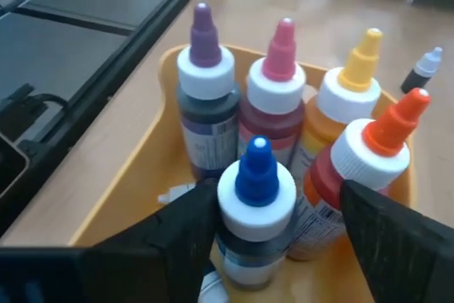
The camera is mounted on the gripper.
<question>Am I to the right of the sixth small bottle near (421, 71), meaning I should slide left?</question>
<answer>no</answer>
<question>In the camera on the hand, the sixth small bottle near (421, 71) is how much up or down from the gripper center line (meters)?</question>
<answer>In the eye-in-hand camera, the up/down gap between the gripper's aim and the sixth small bottle near (421, 71) is 0.037 m up.</answer>
<question>Moving forward 0.4 m along where it's aimed, does the hand stay short of the sixth small bottle near (421, 71)?</question>
<answer>no</answer>
